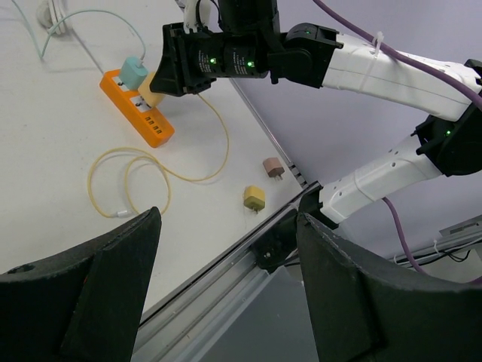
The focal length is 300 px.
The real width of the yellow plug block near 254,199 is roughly 4.6 cm.
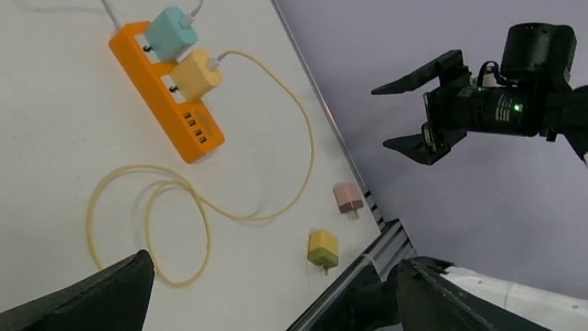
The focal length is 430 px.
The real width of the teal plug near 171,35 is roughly 5.4 cm.
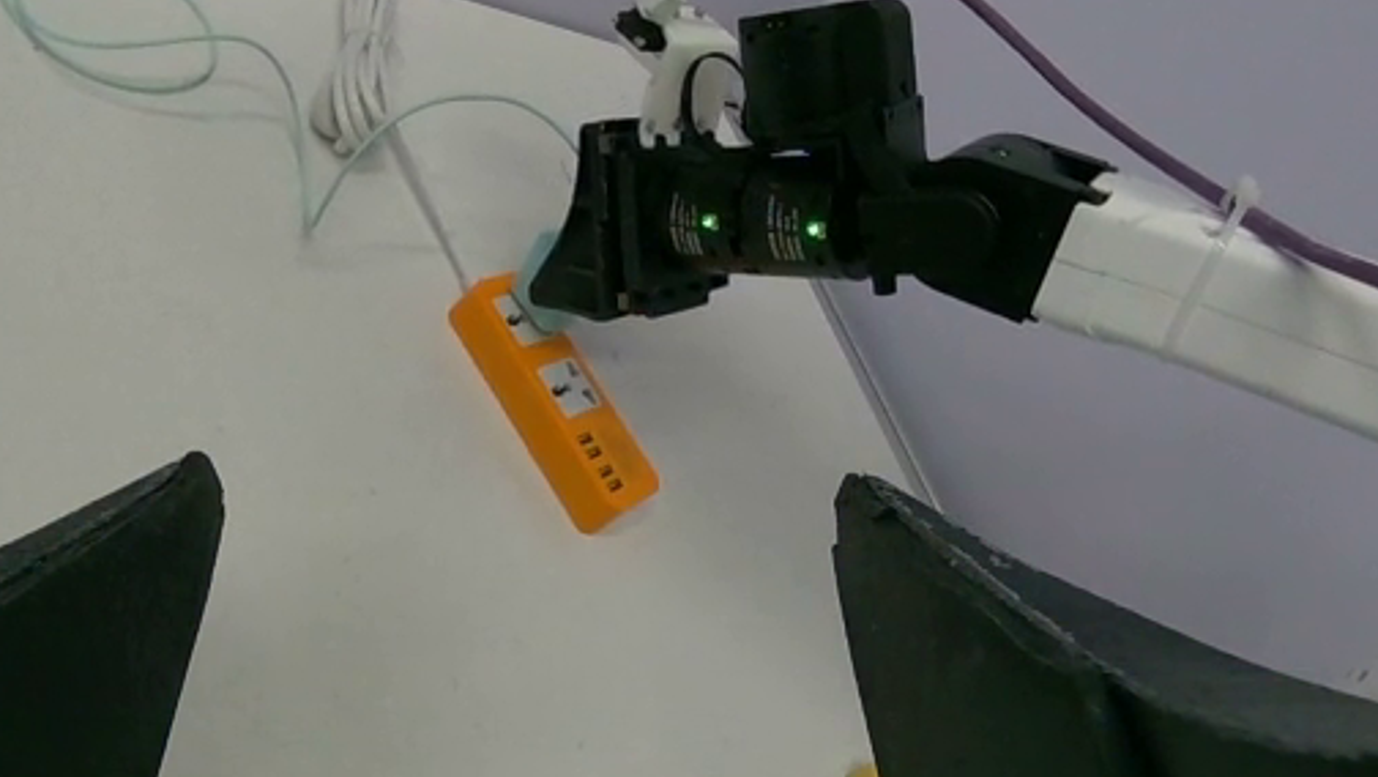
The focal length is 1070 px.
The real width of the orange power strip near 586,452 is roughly 5.5 cm.
